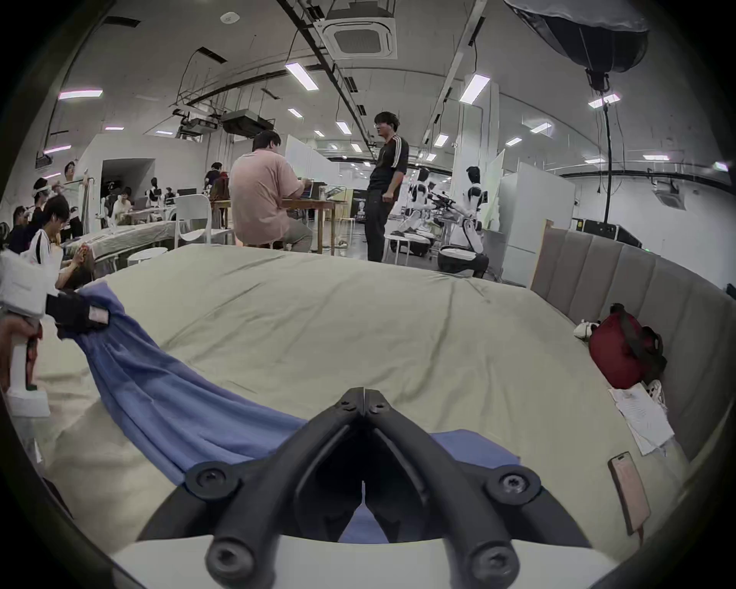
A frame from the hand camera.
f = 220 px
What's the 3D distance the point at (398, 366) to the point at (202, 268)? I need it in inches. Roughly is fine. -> 31 in
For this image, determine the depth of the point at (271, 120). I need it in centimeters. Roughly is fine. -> 524 cm
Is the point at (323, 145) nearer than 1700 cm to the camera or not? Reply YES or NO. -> YES
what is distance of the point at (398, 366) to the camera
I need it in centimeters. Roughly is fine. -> 35 cm
